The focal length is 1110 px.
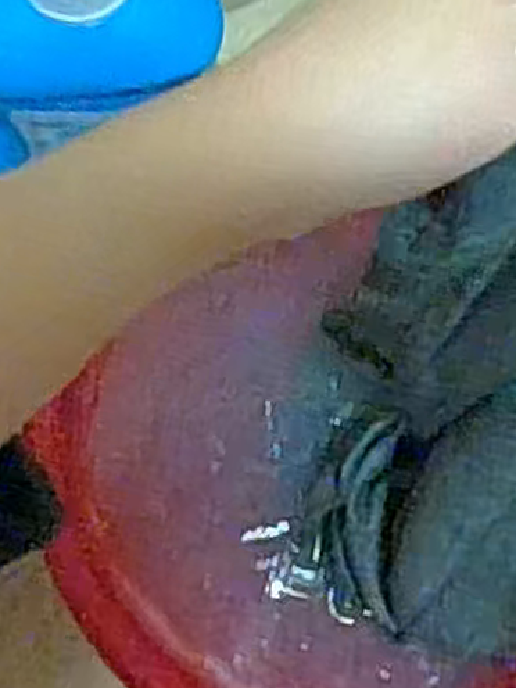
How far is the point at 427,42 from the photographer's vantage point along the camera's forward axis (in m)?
0.216

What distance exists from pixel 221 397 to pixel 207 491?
2.09 inches

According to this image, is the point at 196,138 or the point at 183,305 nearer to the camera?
the point at 196,138

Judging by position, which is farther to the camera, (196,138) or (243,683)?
(243,683)

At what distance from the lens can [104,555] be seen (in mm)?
609

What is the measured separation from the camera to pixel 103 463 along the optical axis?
0.611m

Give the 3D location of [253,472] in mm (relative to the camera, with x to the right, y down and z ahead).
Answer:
(-4, 72, 643)

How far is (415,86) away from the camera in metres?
0.217

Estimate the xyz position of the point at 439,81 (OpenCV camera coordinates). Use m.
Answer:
(0.035, -0.051, 0.217)

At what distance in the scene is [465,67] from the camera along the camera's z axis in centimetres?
21.7

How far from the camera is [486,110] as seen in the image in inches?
8.66

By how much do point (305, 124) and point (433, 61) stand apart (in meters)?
0.028

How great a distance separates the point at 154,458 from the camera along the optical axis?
0.624m

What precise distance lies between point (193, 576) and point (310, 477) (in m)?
0.086

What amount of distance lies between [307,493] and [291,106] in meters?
0.454

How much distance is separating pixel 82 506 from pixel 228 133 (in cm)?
42.2

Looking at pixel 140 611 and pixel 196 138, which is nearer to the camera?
pixel 196 138

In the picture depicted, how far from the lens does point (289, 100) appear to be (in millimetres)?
214

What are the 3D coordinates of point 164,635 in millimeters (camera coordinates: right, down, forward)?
(-52, 158, 619)

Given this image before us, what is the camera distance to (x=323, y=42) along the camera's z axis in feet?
0.711
